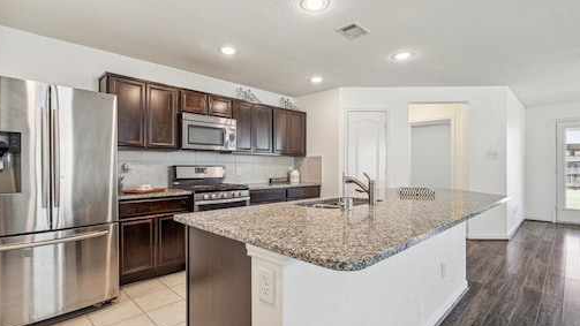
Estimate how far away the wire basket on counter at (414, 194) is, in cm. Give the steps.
Opposite edges: (398, 193), (435, 193)
Physical span ≈ 31.8 cm
Apparent span = 435 − 398 = 37 px
Focal length ≈ 290 px
Distance from the camera = focal length × physical span ÷ apparent span = 290 × 31.8 ÷ 37 = 249.2 cm
